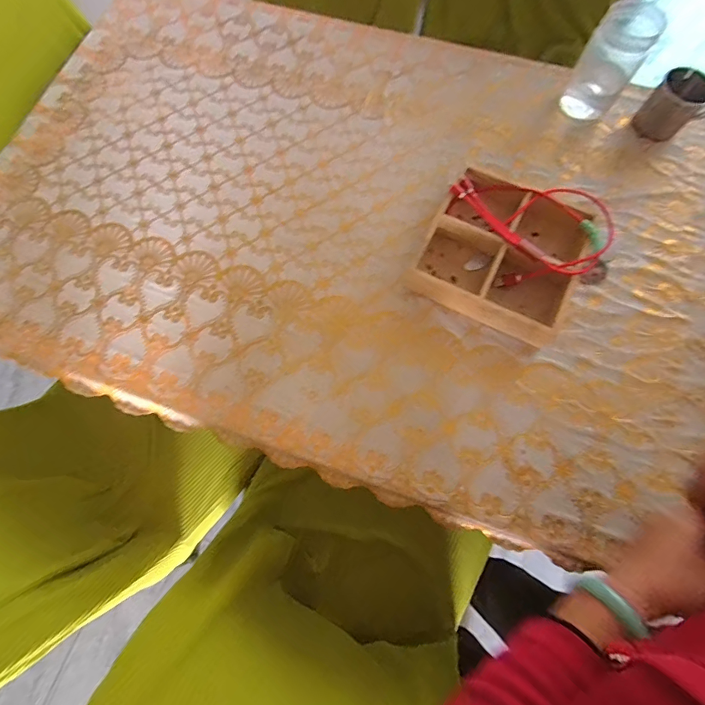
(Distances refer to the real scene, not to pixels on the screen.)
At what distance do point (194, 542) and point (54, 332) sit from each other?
0.44 meters

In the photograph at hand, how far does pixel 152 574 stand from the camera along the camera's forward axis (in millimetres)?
685

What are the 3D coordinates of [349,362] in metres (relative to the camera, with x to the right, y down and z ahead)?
(-0.007, 0.014, 0.578)

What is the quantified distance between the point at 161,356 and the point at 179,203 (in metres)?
0.25

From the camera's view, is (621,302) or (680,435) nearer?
(680,435)

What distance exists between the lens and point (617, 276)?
2.094 ft

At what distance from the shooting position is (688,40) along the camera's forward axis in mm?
1213

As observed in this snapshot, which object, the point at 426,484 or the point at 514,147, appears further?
the point at 514,147

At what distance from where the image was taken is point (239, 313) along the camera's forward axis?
23.02 inches

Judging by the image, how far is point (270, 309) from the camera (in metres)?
0.59

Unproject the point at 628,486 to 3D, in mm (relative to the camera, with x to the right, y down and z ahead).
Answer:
(327, 160, 546)

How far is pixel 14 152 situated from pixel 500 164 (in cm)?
78.8

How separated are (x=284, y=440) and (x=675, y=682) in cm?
40.2

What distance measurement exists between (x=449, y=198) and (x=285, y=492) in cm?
55.0

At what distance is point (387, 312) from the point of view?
0.59 metres

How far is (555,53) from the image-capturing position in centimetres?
116.9

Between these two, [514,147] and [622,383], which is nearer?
[622,383]

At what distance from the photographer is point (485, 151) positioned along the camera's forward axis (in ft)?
2.27

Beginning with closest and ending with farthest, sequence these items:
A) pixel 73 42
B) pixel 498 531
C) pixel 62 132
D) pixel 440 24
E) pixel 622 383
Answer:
pixel 498 531 → pixel 622 383 → pixel 62 132 → pixel 73 42 → pixel 440 24

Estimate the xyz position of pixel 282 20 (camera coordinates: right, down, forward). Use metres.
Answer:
(-0.131, -0.613, 0.770)

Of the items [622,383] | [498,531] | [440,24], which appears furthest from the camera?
[440,24]

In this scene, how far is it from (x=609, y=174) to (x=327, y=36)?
21.41 inches

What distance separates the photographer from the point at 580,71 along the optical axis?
27.04 inches
